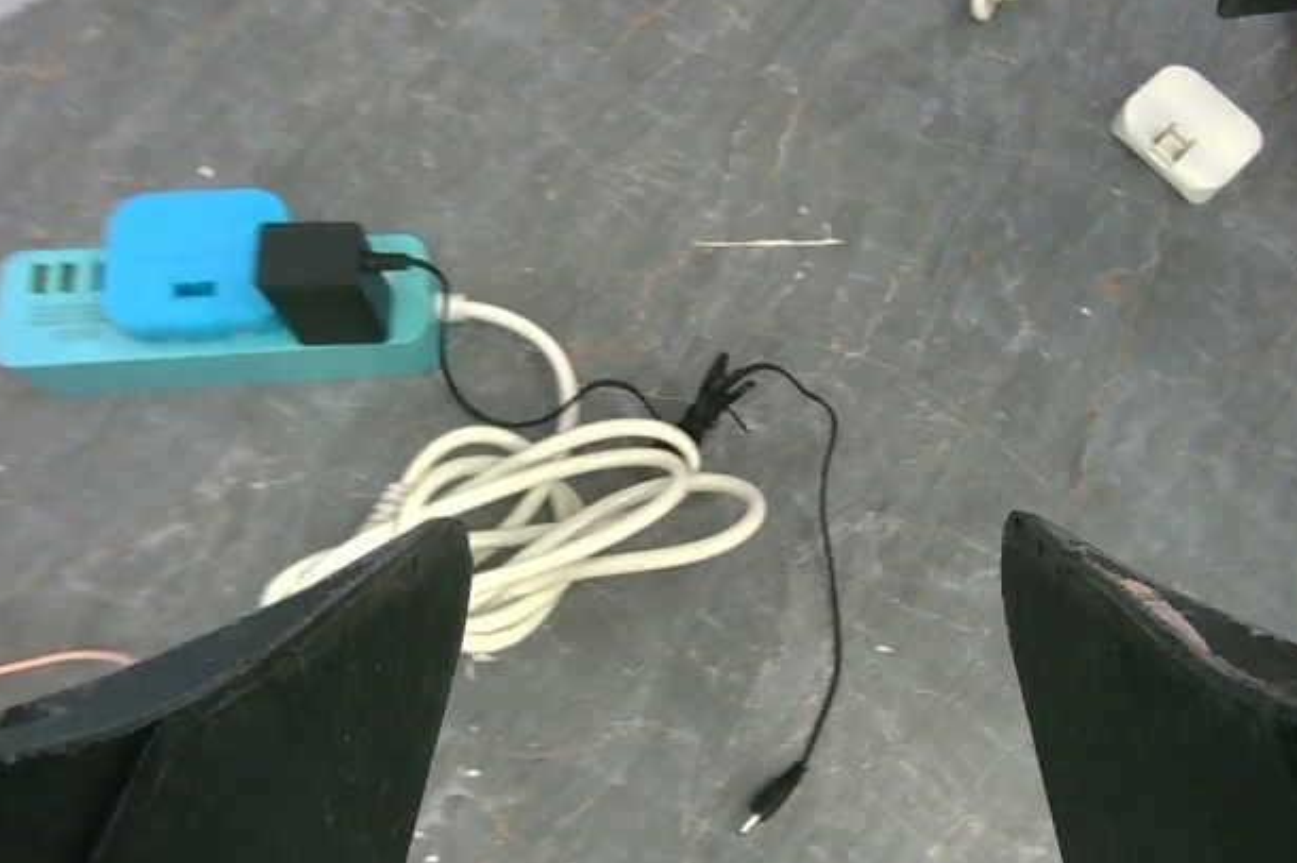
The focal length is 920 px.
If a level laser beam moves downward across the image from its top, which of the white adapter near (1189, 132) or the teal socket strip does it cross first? the white adapter
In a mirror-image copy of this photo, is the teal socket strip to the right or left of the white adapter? right
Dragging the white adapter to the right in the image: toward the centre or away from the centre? away from the centre
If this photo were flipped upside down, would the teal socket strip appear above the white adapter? yes
